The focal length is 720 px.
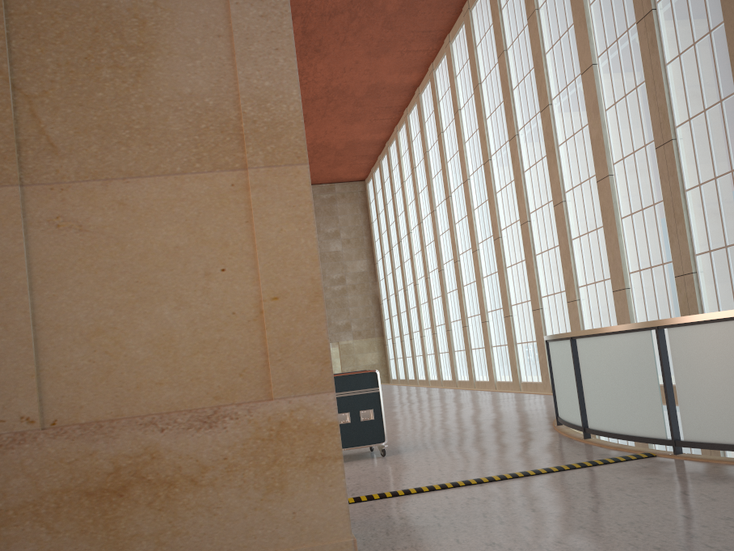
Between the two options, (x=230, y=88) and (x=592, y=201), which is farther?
(x=592, y=201)

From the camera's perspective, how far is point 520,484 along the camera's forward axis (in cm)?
851

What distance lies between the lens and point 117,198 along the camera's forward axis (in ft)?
20.6

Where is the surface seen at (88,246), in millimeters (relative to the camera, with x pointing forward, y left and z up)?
(6173, 2392, 247)

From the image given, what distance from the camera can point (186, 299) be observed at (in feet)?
20.5

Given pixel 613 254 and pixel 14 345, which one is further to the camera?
pixel 613 254

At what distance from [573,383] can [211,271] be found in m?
7.60

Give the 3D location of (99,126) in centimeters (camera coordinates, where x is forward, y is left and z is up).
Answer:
(633, 234, 130)

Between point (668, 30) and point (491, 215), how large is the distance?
14242 millimetres

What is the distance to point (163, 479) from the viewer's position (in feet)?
19.6

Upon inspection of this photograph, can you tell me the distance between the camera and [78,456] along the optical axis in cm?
589

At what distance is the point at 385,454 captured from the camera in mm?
12380

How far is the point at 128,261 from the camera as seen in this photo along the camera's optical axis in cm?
621

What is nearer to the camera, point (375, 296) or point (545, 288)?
point (545, 288)

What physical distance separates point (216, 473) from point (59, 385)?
1.51m

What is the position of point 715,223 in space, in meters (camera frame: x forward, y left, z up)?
(17.49, -8.50, 1.25)

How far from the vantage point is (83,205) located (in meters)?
6.22

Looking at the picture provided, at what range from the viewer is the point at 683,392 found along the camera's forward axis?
8.94 metres

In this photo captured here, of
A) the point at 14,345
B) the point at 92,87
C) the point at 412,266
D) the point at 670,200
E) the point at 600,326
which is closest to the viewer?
the point at 14,345

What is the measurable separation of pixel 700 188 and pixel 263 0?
14.5 meters

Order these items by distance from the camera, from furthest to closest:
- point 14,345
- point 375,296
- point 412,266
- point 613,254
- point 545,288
point 375,296, point 412,266, point 545,288, point 613,254, point 14,345

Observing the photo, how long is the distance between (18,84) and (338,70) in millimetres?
34017

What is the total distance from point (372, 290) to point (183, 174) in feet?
181
